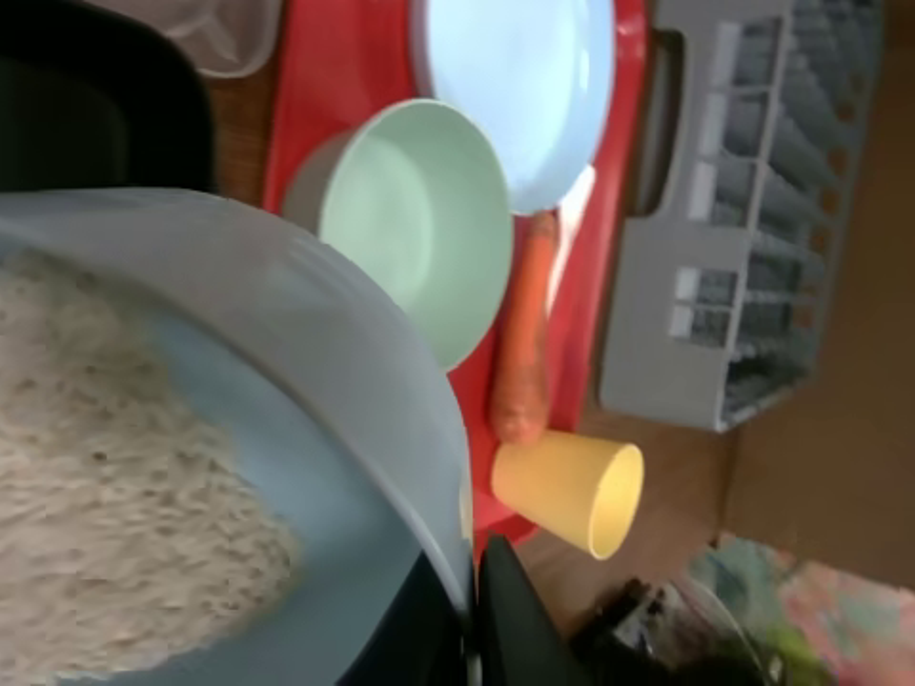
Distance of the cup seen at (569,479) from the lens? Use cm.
Around 39.1 cm
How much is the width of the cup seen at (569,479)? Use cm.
Around 6.5 cm
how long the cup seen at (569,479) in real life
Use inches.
Around 4.0 in
